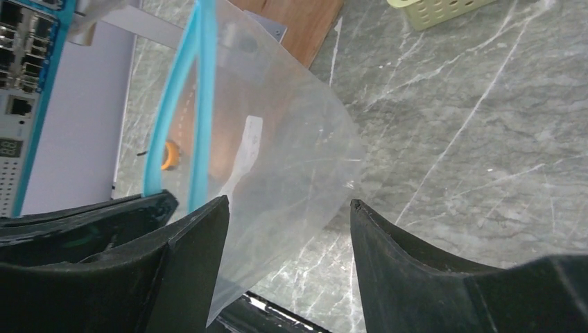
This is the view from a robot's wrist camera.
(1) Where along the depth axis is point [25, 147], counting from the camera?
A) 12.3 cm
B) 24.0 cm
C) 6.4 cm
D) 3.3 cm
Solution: B
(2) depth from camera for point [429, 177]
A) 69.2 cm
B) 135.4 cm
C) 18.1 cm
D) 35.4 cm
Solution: D
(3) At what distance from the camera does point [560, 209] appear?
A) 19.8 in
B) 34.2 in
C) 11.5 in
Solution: C
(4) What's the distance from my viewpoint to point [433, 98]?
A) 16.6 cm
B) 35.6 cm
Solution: B
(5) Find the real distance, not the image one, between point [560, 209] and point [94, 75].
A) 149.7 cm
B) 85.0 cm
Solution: B
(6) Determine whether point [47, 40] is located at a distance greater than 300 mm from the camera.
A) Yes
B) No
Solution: B
